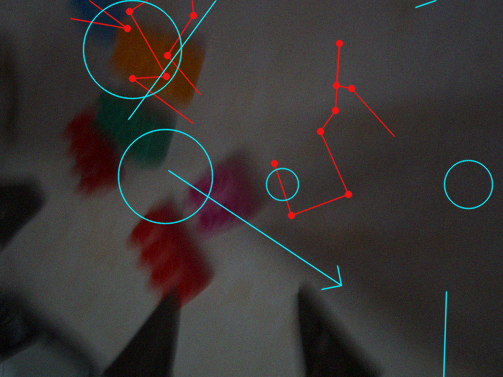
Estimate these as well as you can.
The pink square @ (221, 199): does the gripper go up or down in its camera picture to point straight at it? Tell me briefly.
Direction: up.
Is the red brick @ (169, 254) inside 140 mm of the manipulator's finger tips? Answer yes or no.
yes
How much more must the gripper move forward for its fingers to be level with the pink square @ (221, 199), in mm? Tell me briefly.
Looks like 43 mm.
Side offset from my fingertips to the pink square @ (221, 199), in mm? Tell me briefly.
Approximately 7 mm to the left.
